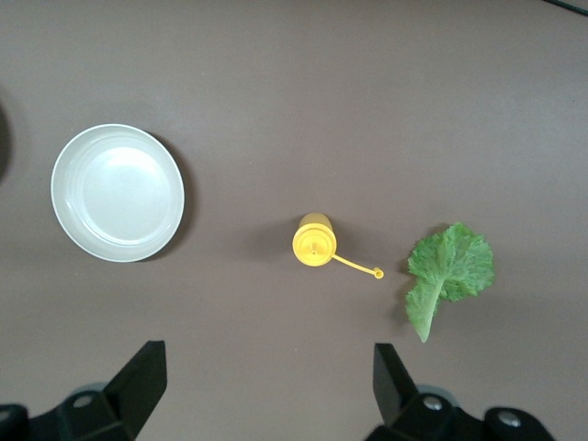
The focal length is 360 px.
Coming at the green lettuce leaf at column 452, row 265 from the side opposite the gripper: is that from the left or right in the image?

right

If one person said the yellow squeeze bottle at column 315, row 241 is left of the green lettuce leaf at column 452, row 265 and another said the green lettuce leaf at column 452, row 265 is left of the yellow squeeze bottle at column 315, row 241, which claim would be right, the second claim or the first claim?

the first claim

